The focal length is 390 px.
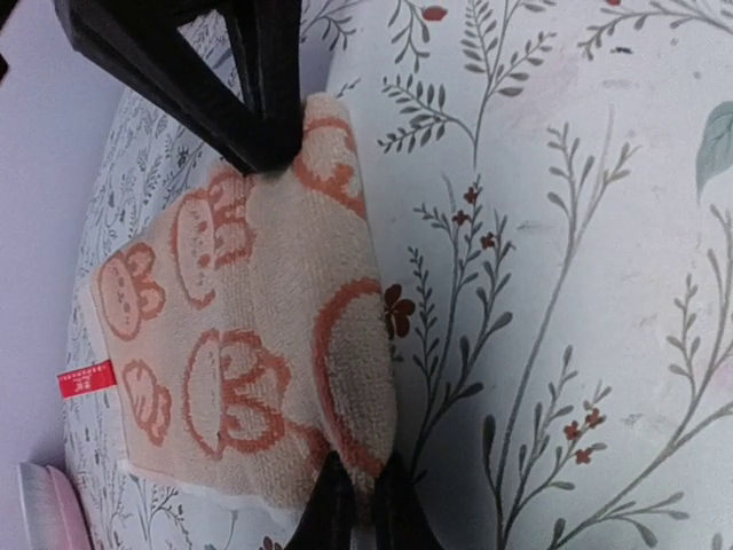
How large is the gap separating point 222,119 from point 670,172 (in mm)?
110

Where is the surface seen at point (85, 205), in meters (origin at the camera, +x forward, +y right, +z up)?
(0.415, -0.361, 0.083)

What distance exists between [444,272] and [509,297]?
1.8 cm

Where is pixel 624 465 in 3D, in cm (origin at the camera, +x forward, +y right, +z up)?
(6.2, 5.4, -4.1)

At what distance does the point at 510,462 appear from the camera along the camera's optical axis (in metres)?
0.077

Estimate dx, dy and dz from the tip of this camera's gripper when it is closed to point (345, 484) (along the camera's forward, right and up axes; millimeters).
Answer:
(-14, -4, 3)

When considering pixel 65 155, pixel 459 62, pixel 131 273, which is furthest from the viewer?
pixel 65 155

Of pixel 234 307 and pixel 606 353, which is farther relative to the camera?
pixel 234 307

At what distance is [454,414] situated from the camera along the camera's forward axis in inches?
3.48

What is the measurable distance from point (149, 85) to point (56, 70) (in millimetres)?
481

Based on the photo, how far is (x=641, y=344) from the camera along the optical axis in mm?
65

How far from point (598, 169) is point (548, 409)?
2.17 inches

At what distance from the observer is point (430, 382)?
0.094 metres

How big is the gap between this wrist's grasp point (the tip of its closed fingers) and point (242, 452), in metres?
0.043

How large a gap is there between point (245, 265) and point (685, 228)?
0.391 ft

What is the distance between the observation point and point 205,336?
0.457 ft

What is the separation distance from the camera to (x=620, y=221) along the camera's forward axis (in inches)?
2.83

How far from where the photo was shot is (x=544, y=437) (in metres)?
0.074

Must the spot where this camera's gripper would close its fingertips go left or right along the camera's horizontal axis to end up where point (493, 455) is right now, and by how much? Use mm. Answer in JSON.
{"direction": "right", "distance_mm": 30}

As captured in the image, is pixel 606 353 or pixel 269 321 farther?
pixel 269 321

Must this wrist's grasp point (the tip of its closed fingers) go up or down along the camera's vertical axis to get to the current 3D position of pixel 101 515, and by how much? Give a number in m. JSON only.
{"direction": "down", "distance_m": 0.173}

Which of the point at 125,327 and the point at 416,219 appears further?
the point at 125,327

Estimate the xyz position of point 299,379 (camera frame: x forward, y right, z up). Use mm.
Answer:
(97, -16, -29)

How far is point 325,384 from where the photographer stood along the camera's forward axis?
88 mm

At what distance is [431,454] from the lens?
90mm

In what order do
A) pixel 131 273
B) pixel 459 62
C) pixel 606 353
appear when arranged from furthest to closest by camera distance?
pixel 131 273, pixel 459 62, pixel 606 353

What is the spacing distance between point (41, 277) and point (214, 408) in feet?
1.396
